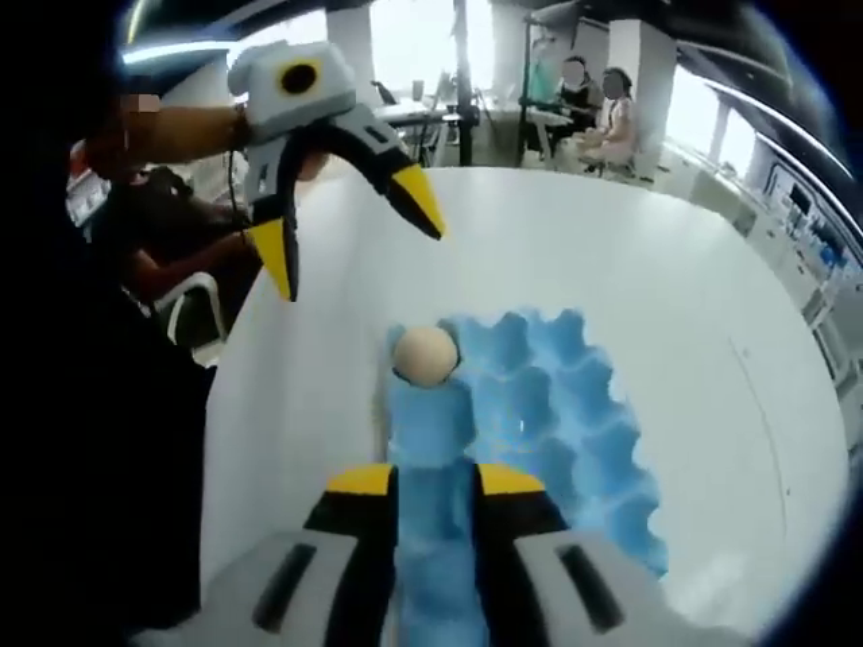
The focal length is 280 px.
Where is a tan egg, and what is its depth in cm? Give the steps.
Pixel: (424, 355)
Opposite edges: (391, 360), (461, 354)
Apparent size = √((461 - 391)² + (360 - 354)²) = 70 px
Physical size ≈ 4.2 cm
Depth = focal length · physical size / apparent size = 280 · 4.2 / 70 = 16.8 cm
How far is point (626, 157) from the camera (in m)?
1.408
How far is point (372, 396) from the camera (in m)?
0.194
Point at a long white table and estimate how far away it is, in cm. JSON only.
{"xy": [647, 270], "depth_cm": 28.2}
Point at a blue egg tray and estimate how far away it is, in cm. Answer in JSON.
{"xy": [540, 405], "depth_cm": 15.5}
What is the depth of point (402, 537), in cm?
10.8
